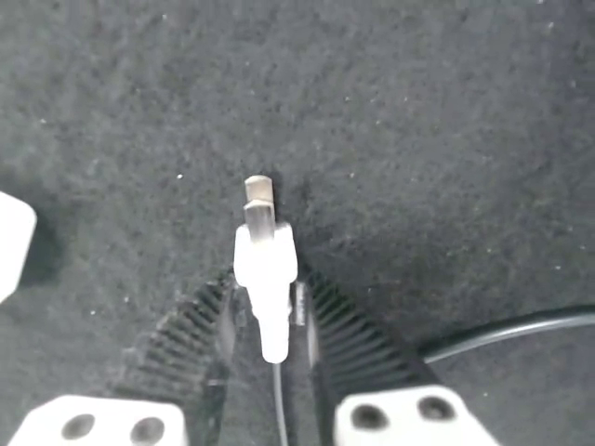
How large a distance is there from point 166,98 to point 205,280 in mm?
49

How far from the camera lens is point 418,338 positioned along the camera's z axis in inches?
4.87

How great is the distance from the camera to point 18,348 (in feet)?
0.417

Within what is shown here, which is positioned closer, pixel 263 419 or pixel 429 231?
pixel 429 231

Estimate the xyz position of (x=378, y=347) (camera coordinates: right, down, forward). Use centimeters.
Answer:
(1.9, 2.8, 9.3)

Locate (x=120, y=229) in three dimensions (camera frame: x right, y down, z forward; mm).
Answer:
(-46, 3, 112)

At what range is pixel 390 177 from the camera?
0.106 metres

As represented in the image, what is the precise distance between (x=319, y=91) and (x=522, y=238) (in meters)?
0.066

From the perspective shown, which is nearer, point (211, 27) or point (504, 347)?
point (211, 27)

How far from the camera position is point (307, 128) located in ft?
0.334

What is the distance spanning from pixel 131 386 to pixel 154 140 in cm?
5.6

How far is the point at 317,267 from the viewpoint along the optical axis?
0.378ft

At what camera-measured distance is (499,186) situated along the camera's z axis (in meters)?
0.107

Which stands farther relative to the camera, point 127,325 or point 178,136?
point 127,325

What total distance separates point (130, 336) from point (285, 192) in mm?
64

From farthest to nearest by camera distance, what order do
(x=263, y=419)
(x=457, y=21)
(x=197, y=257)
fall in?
(x=263, y=419), (x=197, y=257), (x=457, y=21)

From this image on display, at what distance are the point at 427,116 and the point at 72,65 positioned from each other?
0.083 m

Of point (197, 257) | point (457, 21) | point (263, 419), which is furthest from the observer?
point (263, 419)

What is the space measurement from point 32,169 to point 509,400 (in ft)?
0.499

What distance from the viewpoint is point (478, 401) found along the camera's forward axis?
13.2cm

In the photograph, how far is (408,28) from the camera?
94mm

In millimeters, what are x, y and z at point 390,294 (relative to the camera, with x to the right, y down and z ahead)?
(27, 22, 118)

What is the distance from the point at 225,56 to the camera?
96 mm
